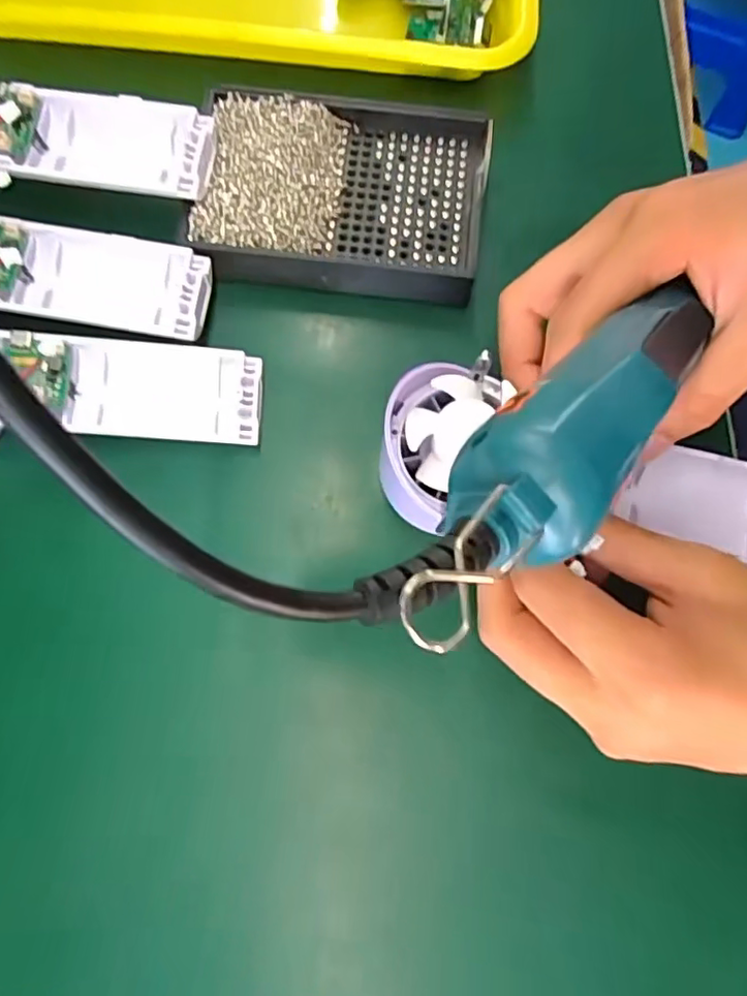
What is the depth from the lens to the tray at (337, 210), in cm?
28.9
